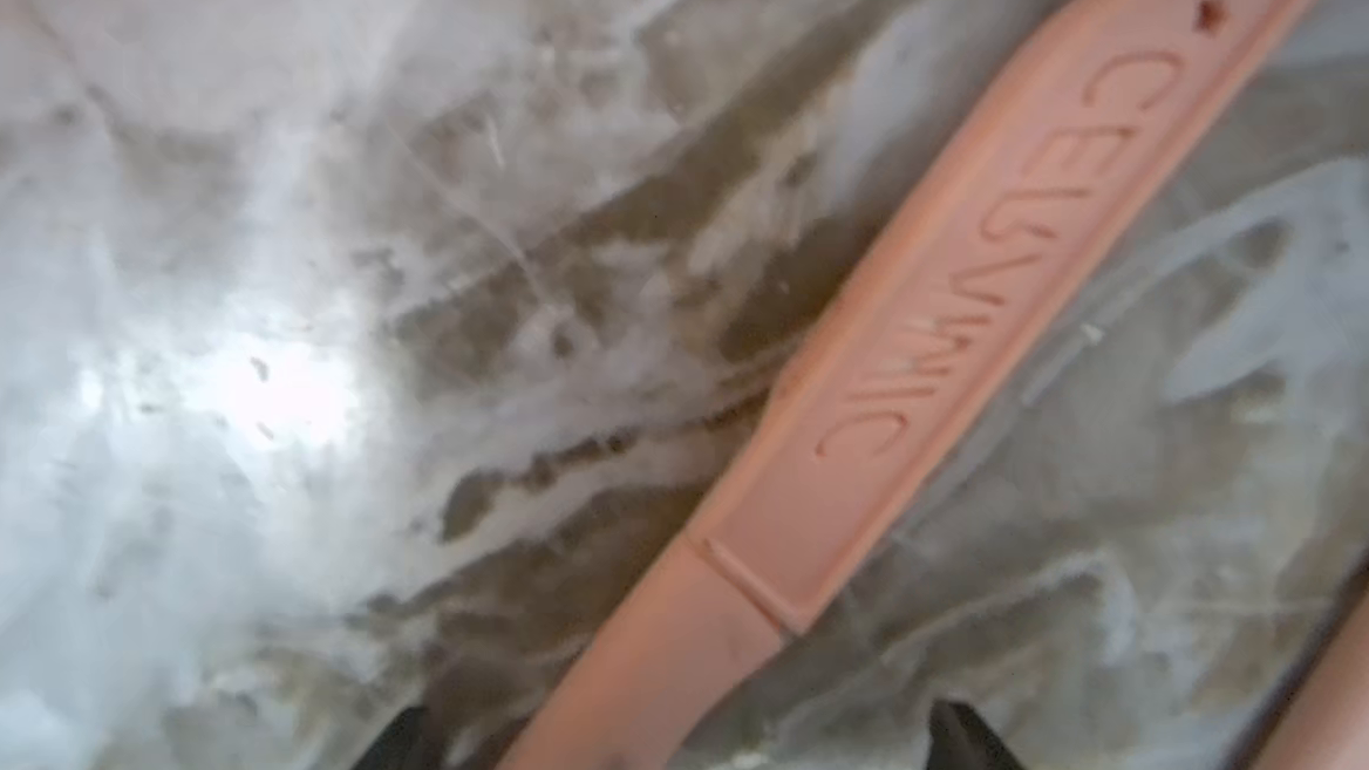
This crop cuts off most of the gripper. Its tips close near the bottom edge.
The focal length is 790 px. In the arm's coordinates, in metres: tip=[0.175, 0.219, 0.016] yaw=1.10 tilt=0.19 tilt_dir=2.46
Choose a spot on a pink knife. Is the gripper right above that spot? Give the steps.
Pink knife: at (955, 284)
Spot straight below the gripper: (692, 719)
Gap right in the image ≈ 0.026 m
Gap up in the image ≈ 0.055 m
Image right, in the arm's axes = (cos(yaw), sin(yaw)) = (cos(1.10), sin(1.10)) = (0.454, 0.891)
Image up, in the arm's axes = (-sin(yaw), cos(yaw)) = (-0.891, 0.454)
Move = gap right · image right + gap up · image up = 0.026 · (0.454, 0.891) + 0.055 · (-0.891, 0.454) = (-0.037, 0.048) m
New position = tip + move = (0.175, 0.219) + (-0.037, 0.048) = (0.138, 0.267) m
Length of the move = √((-0.037)² + 0.048²) = 0.061 m
Lined up (within 0.02 m)? 0.061 ≥ 0.02, so no
